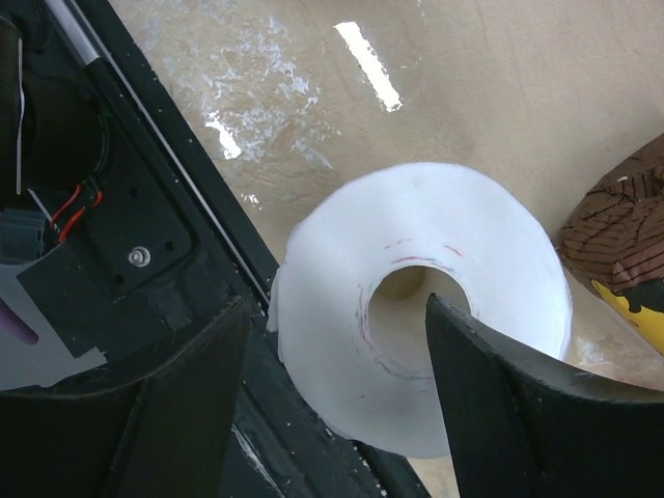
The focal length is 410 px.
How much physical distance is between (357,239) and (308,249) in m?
0.02

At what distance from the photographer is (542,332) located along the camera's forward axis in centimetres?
14.5

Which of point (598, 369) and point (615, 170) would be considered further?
point (598, 369)

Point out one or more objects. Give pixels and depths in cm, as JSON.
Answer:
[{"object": "paper towel roll", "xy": [342, 222], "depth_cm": 15.0}, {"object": "counter", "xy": [499, 92], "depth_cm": 24.6}]

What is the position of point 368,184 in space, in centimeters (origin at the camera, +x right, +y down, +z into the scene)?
(1.1, -2.7, 15.4)

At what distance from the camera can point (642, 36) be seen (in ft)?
0.78

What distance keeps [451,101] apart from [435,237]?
0.13 meters

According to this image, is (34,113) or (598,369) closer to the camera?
(34,113)

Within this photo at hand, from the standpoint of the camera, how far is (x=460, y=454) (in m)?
0.11

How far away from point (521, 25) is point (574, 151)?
0.270ft

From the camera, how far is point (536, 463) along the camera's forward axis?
68 mm

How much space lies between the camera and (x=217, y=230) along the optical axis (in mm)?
263

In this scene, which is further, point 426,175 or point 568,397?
point 426,175

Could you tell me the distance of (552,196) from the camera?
0.25 metres

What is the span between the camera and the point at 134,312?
26.4cm

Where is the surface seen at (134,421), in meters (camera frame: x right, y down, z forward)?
(-0.034, 0.027, 0.067)

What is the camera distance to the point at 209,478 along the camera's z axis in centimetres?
10.5

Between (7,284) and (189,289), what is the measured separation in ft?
0.39
